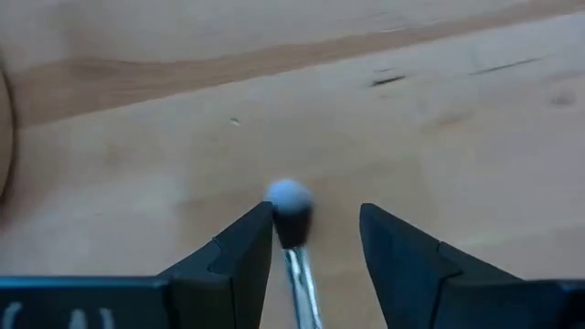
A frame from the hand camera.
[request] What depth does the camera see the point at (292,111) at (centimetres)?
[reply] 11.1 cm
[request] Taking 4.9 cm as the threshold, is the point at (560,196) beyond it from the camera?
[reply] yes
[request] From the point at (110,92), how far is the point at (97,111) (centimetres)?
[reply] 0.9 cm
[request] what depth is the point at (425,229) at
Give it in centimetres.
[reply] 11.7 cm
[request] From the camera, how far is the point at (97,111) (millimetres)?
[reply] 111 mm
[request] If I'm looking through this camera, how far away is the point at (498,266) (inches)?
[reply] 4.7 in
